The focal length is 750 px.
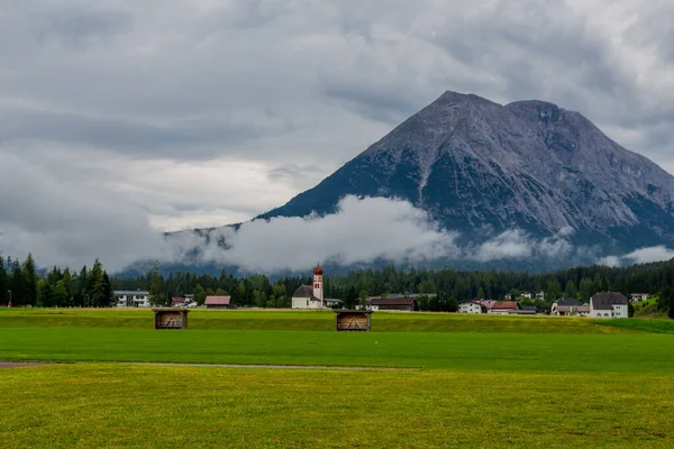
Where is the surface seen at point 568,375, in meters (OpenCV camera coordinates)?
(13.08, 8.52, 42.19)

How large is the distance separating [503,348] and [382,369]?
25.1 meters

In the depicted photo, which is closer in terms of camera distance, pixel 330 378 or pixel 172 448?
pixel 172 448

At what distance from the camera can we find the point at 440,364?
167 feet

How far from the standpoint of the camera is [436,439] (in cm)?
2341

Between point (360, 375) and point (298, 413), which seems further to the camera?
point (360, 375)

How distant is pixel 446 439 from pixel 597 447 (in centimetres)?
449

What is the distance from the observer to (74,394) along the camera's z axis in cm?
3200

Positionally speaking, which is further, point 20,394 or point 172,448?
point 20,394

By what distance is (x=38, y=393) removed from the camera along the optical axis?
106 feet

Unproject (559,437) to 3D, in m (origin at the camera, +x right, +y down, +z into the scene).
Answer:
(7.10, 6.78, 23.83)

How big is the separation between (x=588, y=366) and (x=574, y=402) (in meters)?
21.2

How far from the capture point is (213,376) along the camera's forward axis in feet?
130

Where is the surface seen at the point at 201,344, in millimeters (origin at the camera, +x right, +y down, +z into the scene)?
(-13261, 11720, 73312)

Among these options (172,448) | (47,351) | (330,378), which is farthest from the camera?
(47,351)

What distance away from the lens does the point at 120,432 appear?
24172 mm

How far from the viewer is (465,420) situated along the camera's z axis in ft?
86.8

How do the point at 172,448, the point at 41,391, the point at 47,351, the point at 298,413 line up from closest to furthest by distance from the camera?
the point at 172,448 < the point at 298,413 < the point at 41,391 < the point at 47,351

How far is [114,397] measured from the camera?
31.2 m

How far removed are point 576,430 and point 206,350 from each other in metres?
43.3

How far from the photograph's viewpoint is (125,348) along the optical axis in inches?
2581

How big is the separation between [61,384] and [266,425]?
47.8 ft

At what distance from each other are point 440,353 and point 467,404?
32680mm
